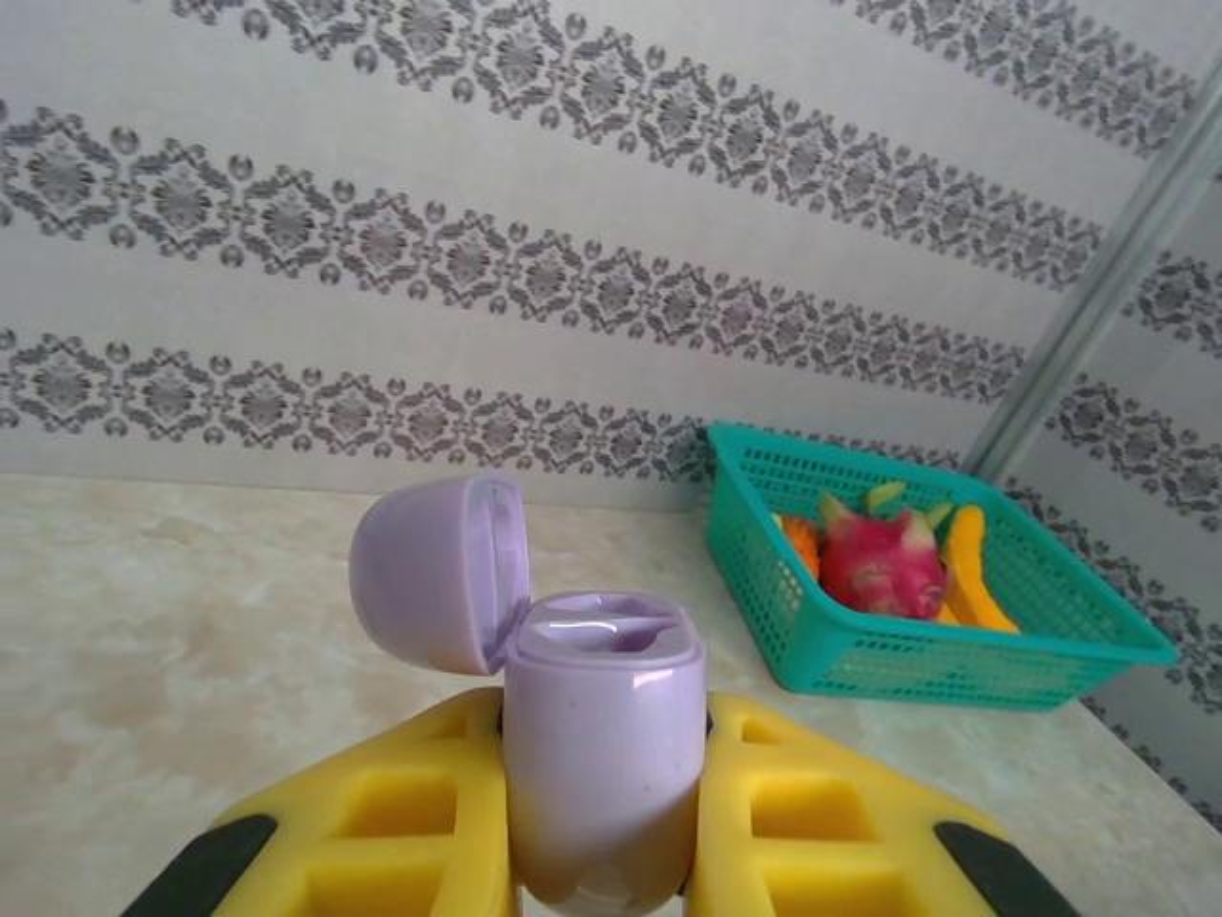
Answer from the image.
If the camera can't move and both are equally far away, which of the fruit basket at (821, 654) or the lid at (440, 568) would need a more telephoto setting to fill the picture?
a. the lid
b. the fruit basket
a. the lid

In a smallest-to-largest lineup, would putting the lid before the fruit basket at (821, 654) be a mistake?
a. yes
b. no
b. no

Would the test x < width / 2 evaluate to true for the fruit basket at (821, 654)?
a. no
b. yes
a. no

